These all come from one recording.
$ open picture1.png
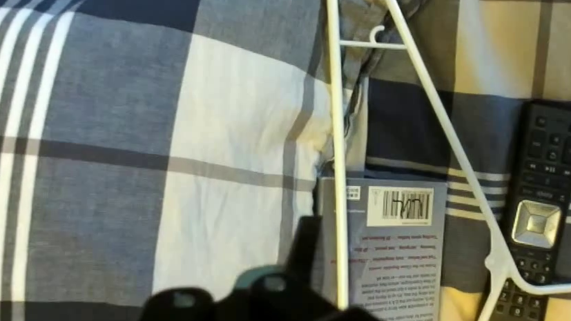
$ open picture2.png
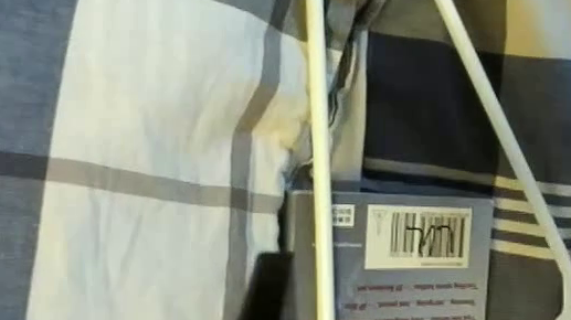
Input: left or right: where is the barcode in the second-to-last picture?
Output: right
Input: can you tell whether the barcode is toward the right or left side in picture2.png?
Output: right
